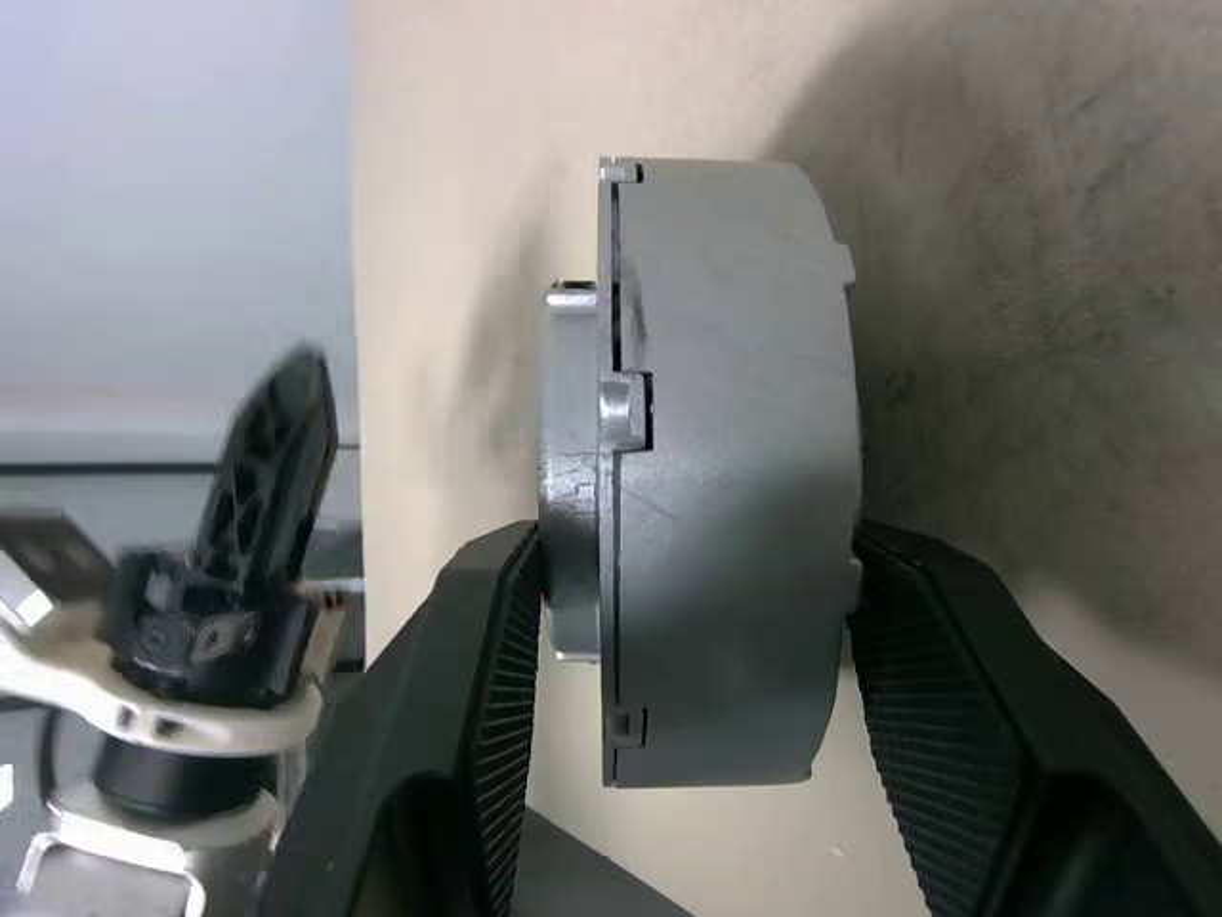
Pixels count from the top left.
how wide the grey motor housing is? No need to be exact.
=> 4 cm
how far away is the grey motor housing from the camera in this shot
No need to be exact.
=> 8 cm
Need to know how long the grey motor housing is before moving on. No need to be exact.
=> 8 cm
